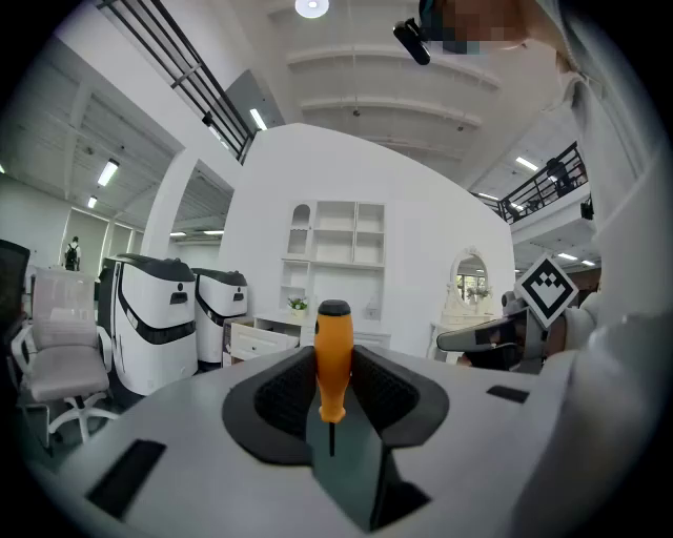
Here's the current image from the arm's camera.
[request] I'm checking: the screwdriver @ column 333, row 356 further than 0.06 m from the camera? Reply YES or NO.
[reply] YES
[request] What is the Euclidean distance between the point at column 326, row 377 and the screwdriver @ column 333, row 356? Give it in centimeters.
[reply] 2.0 cm
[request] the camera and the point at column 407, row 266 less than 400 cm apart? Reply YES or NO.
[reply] YES
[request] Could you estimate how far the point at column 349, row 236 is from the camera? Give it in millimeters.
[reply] 1598 mm
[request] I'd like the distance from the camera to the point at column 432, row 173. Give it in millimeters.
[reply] 1682 mm
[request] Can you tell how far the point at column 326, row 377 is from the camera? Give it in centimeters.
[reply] 10.2 cm
